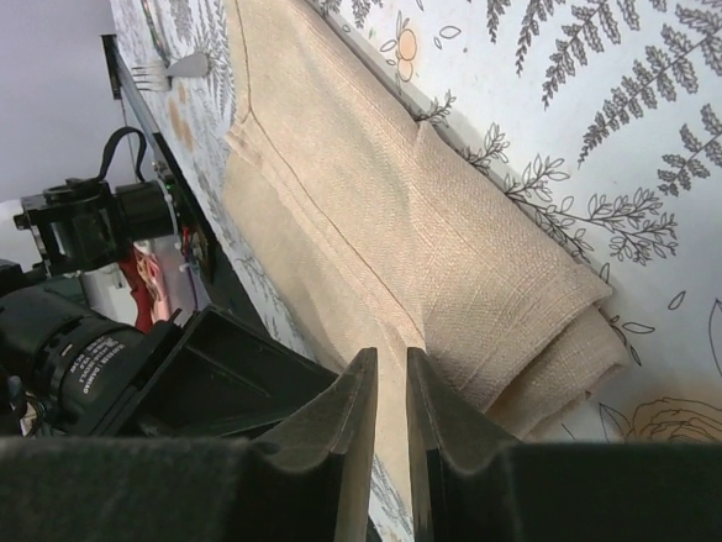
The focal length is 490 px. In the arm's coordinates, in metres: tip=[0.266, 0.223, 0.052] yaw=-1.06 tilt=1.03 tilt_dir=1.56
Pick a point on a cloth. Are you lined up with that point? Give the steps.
Cloth: at (354, 208)
Where the gripper would land, going straight down: (485, 324)
Error right in the picture ≈ -0.070 m
Error up in the picture ≈ 0.028 m
Picture right, in the arm's axes = (cos(yaw), sin(yaw)) = (cos(-1.06), sin(-1.06)) = (0.489, -0.872)
Picture up, in the arm's axes = (-sin(yaw), cos(yaw)) = (0.872, 0.489)
Move = error right * picture right + error up * picture up = -0.070 * (0.489, -0.872) + 0.028 * (0.872, 0.489) = (-0.010, 0.075) m
Goal = tip + move = (0.266, 0.223) + (-0.010, 0.075) = (0.256, 0.298) m
Distance to move = sqrt((-0.010)^2 + 0.075^2) = 0.076 m
Lined up (within 0.02 m)? 0.076 >= 0.02, so no
